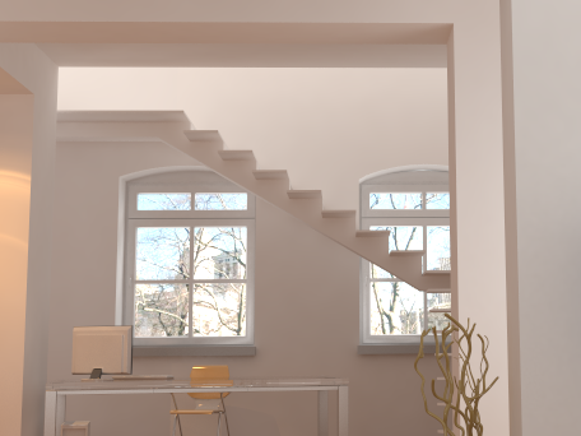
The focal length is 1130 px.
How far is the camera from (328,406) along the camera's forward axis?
10678mm

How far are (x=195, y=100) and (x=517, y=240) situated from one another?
704 centimetres

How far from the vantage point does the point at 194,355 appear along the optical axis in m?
10.7

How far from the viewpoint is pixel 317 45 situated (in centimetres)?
908

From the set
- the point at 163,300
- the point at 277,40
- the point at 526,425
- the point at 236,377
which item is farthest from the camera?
the point at 163,300

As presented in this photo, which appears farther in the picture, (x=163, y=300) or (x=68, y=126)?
(x=163, y=300)

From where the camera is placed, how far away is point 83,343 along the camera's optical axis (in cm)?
906

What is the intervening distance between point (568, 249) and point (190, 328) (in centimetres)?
715

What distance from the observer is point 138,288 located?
13.0 m

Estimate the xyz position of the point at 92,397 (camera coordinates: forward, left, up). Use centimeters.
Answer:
(1080, 182, -166)

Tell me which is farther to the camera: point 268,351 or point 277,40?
point 268,351

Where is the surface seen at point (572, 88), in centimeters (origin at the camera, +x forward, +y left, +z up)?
(445, -113, 52)

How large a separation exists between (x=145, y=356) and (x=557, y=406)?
6947 mm

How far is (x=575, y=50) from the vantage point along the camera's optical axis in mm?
4469

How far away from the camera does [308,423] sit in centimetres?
1067

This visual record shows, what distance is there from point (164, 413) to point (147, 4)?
481 cm

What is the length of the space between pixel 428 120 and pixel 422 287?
1.80 metres

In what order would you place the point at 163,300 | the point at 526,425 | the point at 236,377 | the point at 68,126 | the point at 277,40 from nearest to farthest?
1. the point at 526,425
2. the point at 277,40
3. the point at 236,377
4. the point at 68,126
5. the point at 163,300

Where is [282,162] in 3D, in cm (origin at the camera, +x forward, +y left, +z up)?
(1096, 8, 54)

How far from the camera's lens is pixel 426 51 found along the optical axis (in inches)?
363

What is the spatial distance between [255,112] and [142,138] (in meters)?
1.20

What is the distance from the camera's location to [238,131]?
11019mm
